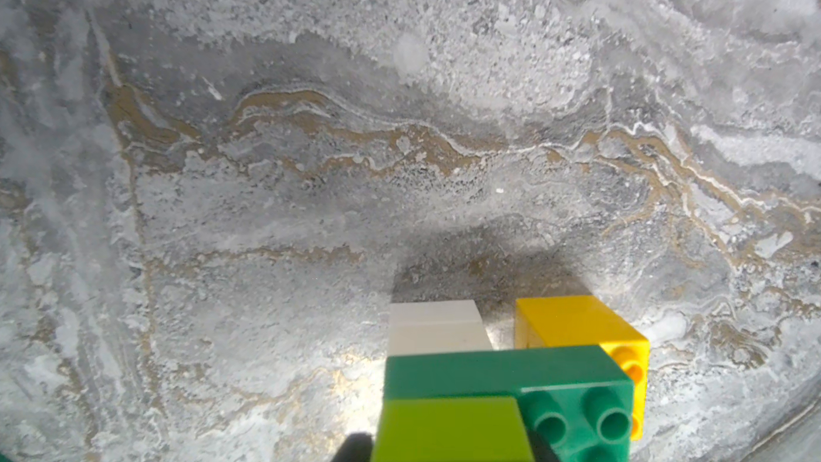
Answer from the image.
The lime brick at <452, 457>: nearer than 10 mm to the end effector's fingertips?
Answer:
Nope
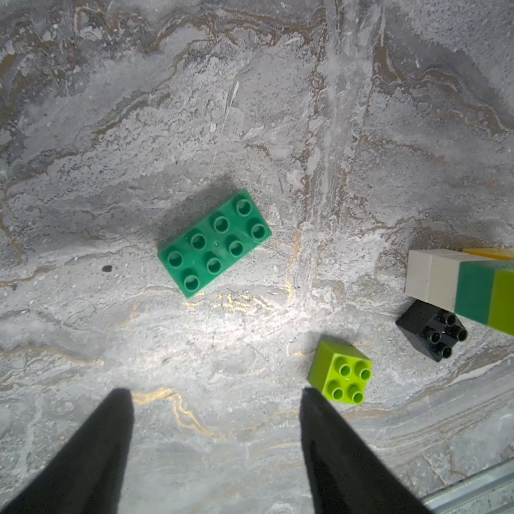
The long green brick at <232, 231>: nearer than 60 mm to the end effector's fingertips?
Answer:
Nope
